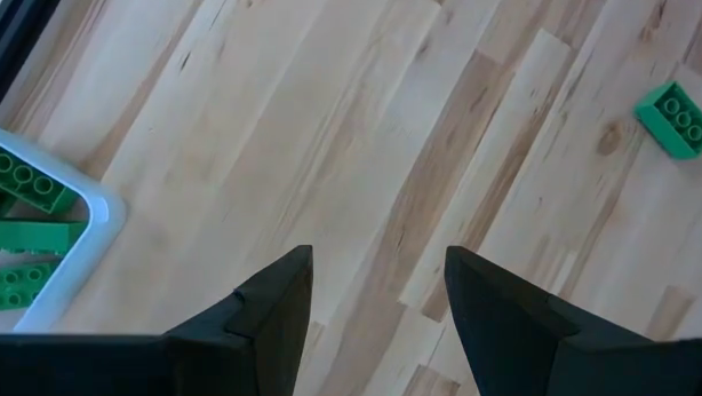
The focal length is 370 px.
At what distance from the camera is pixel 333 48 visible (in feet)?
1.049

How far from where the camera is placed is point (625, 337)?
0.197 ft

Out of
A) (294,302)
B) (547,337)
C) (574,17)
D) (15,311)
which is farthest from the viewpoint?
(574,17)

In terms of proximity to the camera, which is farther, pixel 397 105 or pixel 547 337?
pixel 397 105

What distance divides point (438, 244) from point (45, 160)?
315 millimetres

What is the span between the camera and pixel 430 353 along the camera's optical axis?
327mm

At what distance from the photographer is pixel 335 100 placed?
0.320m

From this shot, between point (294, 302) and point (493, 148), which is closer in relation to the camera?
point (294, 302)

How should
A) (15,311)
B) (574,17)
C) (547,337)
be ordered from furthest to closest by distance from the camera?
(574,17), (15,311), (547,337)

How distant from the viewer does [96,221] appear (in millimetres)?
248

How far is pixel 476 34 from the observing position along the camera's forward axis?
33.2 cm

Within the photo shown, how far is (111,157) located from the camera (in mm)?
302

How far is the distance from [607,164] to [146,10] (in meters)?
0.429

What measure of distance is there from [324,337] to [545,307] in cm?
27.4

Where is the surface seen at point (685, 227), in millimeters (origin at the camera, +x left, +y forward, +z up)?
(-320, 350, -28)

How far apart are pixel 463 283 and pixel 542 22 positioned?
340mm

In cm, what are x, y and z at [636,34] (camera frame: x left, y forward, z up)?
(-26.9, 34.6, 15.4)

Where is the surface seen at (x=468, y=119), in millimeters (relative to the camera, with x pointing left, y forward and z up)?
(-105, 331, 70)

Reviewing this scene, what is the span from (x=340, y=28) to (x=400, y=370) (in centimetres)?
30.3

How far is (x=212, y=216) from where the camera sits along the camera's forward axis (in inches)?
12.18

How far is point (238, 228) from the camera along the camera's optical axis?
31.1 cm

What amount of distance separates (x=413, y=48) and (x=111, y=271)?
12.50 inches

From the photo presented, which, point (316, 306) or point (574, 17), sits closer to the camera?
point (316, 306)
